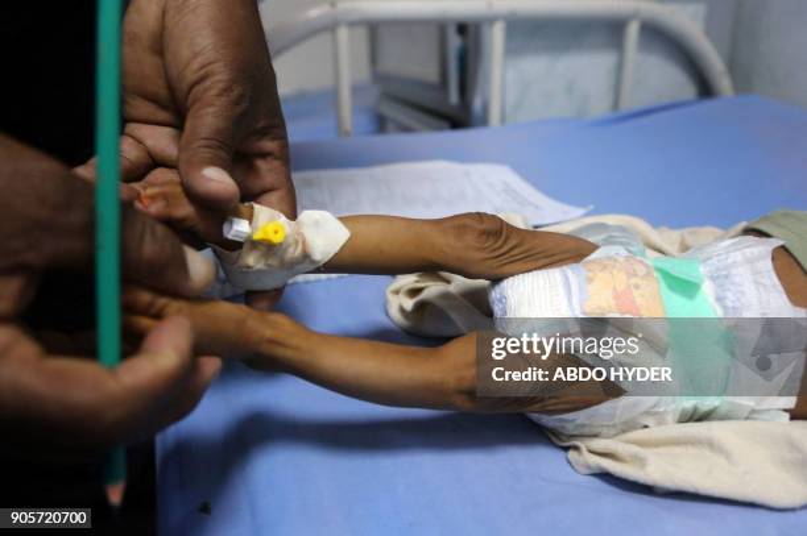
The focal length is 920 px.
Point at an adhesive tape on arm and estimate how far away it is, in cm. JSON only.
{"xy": [285, 254], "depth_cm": 47.3}
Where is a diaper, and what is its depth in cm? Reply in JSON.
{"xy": [669, 298], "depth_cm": 50.5}
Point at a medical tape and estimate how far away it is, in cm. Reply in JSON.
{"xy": [694, 332], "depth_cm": 49.7}
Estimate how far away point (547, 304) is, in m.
0.495
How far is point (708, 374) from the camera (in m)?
0.487
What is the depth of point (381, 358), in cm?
46.5
